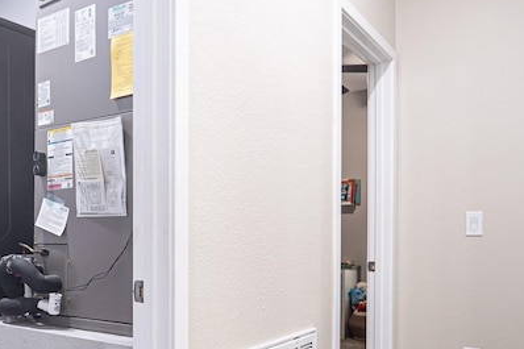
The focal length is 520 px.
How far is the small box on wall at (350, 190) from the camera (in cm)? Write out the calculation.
Opposite edges: (350, 178), (350, 205)
Actual size ≈ 29.7 cm
Size in the image = 205 − 178 = 27 px
Depth = focal length × actual size ÷ size in the image = 520 × 29.7 ÷ 27 = 572.0 cm
